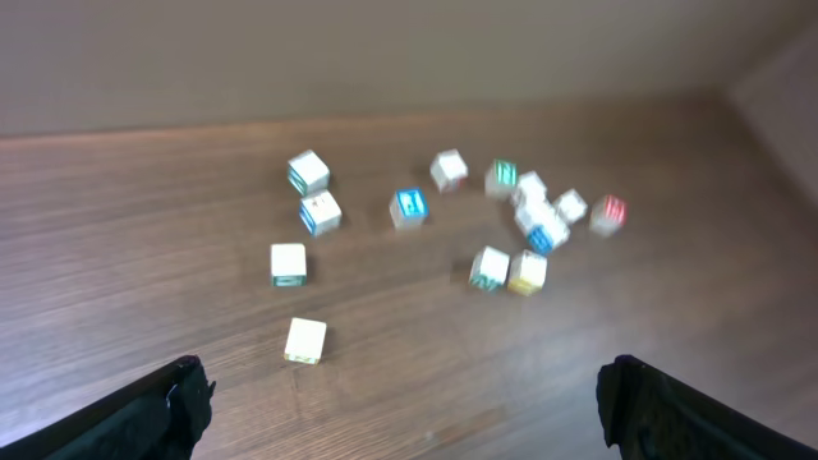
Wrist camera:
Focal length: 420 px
Operator: Quick check: width of the cream cube at (308, 331)?
1) 0.045 m 2) 0.030 m 3) 0.069 m 4) 0.104 m
Robot: 2
Operator: Can you tell how far the cream cube at (308, 331) is from the camera?
1) 0.157 m 2) 0.236 m 3) 0.355 m
Robot: 3
